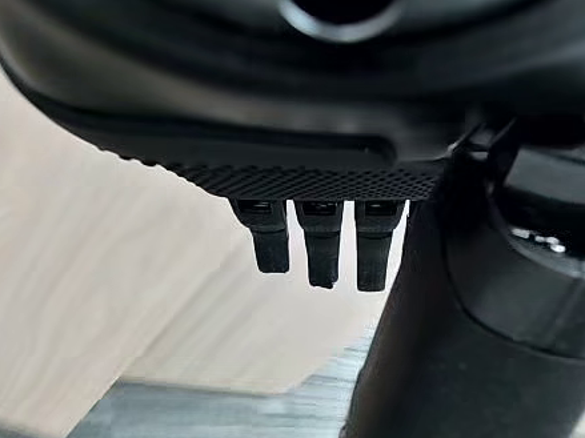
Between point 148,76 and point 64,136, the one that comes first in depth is point 148,76.
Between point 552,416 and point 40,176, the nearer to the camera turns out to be point 552,416.
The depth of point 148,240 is 49.2 centimetres.
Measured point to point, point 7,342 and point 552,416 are 63.8 centimetres apart.
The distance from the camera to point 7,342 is 54.5 centimetres.
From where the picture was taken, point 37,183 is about 41.7 centimetres away.
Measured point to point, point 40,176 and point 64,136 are 4.7 centimetres apart.
